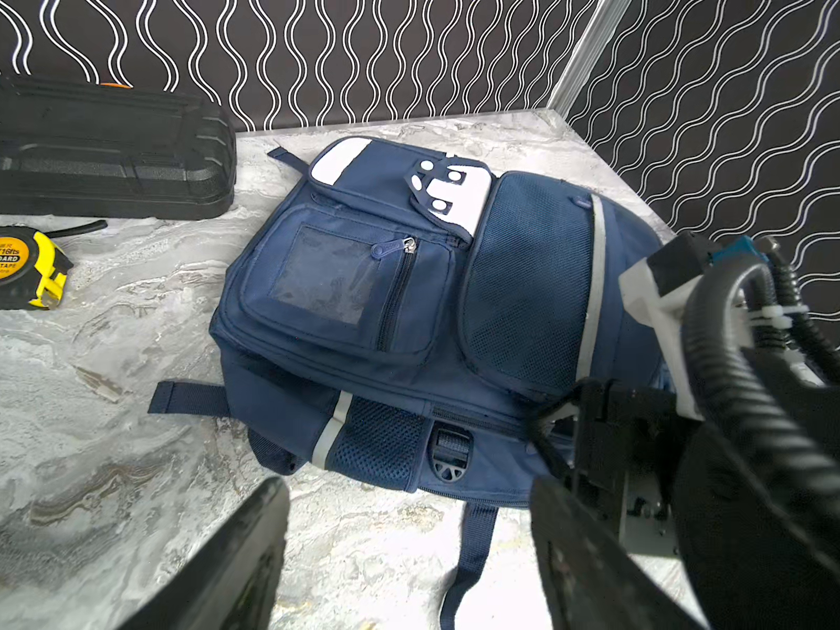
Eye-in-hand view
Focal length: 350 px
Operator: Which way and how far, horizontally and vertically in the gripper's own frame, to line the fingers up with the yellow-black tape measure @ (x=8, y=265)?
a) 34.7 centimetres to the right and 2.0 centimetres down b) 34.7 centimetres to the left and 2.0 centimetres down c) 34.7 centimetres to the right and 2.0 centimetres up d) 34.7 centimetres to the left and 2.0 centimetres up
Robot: b
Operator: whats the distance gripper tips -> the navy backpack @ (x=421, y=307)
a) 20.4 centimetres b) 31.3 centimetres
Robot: a
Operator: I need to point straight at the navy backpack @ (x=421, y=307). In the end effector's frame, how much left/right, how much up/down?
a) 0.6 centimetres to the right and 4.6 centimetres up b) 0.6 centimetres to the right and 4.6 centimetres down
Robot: b
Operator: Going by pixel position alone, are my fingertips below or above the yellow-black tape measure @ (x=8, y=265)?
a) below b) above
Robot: a
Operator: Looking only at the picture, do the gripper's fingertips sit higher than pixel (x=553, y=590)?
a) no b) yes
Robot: b
